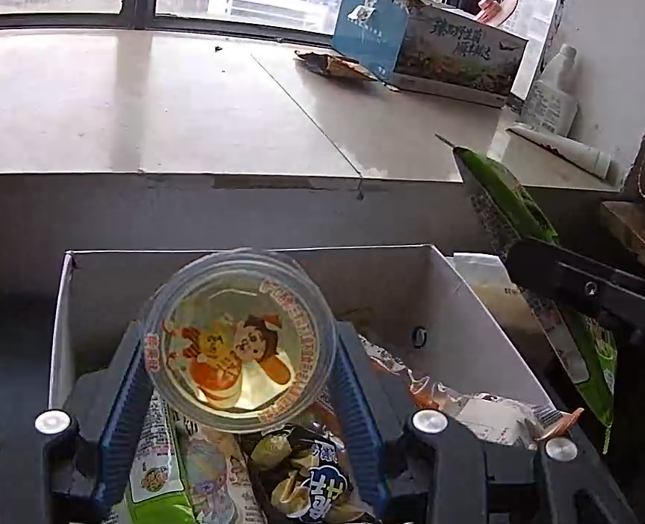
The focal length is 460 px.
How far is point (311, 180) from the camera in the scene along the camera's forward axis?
0.41 metres

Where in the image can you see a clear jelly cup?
[238, 342]

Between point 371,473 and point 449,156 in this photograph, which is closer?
point 371,473

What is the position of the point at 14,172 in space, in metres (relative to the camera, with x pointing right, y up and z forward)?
(-0.234, 0.066, 0.290)

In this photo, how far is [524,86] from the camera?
2.935ft

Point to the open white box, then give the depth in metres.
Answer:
(450,321), 0.365 metres

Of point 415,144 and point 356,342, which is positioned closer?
point 356,342

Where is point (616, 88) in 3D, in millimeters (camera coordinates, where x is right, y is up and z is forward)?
(537, 280, 652)

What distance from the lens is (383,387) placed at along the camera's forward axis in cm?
9.9

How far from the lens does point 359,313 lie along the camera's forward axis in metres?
0.40

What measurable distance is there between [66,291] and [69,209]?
0.11 m

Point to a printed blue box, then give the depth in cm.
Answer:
(430, 42), 69.9 cm

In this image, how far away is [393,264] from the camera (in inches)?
14.83

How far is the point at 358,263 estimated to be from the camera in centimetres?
36.1

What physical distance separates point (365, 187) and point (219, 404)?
13.90 inches

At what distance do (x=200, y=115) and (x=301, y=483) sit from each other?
1.206 feet

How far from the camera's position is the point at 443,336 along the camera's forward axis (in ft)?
1.23

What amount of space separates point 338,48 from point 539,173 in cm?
48.0

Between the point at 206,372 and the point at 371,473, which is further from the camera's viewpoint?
the point at 206,372

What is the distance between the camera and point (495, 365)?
317mm
